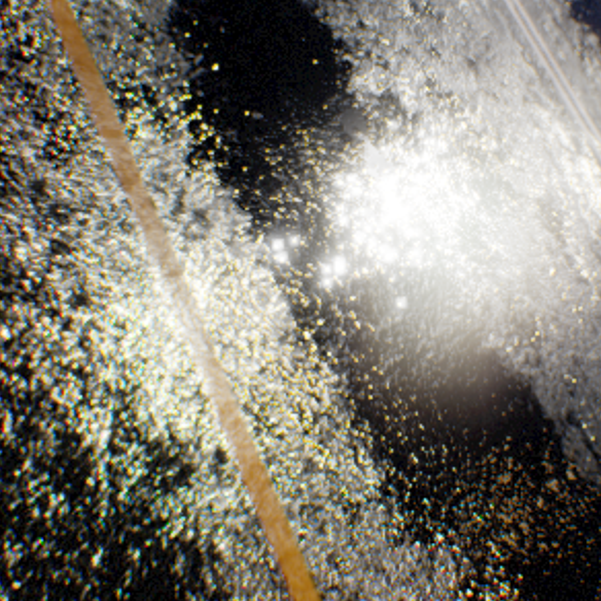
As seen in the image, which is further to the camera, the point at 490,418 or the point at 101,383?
the point at 490,418

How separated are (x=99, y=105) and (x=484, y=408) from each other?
3.12 m

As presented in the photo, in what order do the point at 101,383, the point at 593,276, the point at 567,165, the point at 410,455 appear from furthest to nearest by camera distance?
1. the point at 567,165
2. the point at 593,276
3. the point at 410,455
4. the point at 101,383

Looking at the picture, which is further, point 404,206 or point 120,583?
point 404,206

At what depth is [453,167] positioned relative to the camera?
5528 mm

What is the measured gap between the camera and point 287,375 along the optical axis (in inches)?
152

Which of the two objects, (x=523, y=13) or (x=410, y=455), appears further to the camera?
(x=523, y=13)

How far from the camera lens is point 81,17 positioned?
163 inches

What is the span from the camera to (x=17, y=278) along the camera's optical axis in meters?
3.36

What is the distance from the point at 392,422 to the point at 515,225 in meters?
2.51

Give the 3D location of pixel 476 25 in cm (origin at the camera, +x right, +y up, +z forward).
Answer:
(198, 311, 690)

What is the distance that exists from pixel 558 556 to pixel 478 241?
2.37m

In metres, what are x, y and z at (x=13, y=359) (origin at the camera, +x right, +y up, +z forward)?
(-1.20, -0.22, 3.22)

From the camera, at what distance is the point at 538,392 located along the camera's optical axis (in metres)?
4.90

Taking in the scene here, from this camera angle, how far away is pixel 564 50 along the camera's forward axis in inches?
314

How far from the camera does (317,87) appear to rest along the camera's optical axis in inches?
198

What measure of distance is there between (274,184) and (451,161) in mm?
1932

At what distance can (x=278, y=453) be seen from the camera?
366 cm

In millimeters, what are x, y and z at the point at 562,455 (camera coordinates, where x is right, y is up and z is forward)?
(1949, -1136, 4752)

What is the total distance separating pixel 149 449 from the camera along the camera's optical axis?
11.0ft

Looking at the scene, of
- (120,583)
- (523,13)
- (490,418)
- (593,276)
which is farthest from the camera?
(523,13)

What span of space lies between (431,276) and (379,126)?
1.35m

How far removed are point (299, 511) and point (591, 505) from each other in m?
2.41
